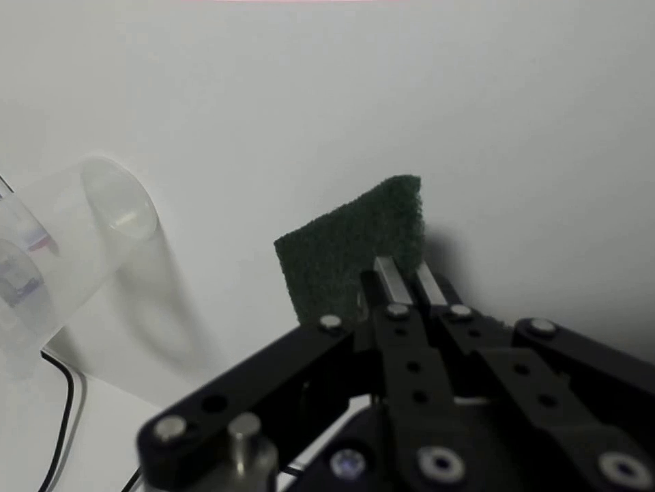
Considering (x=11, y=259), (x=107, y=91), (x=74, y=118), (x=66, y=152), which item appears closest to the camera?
(x=11, y=259)

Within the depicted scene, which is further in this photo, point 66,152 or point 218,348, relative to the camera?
point 218,348

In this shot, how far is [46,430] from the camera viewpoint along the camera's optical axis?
574 mm

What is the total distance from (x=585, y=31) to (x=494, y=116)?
0.04 metres

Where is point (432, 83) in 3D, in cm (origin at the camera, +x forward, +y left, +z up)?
(19.3, -4.2, 6.6)

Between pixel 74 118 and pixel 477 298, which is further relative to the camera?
pixel 74 118

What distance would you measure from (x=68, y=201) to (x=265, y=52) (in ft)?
0.54

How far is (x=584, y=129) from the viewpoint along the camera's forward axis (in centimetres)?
18.0

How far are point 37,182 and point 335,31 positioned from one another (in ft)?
0.73

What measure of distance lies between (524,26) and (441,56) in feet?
0.10

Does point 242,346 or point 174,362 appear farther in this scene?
point 174,362

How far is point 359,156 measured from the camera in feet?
0.75

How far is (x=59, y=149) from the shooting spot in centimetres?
33.6

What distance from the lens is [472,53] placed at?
0.18 m

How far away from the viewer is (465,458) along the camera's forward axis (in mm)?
73

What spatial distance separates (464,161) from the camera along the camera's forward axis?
20.7 centimetres

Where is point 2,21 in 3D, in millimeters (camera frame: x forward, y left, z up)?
(283, 207, 143)

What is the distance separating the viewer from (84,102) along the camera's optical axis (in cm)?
29.3

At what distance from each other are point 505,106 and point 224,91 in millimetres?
136

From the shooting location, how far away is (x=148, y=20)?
235 millimetres

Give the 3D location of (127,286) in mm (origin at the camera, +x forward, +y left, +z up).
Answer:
(417, 184, -37)

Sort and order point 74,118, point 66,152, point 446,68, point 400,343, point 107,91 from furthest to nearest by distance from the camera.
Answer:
1. point 66,152
2. point 74,118
3. point 107,91
4. point 446,68
5. point 400,343

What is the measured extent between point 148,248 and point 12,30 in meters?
0.17
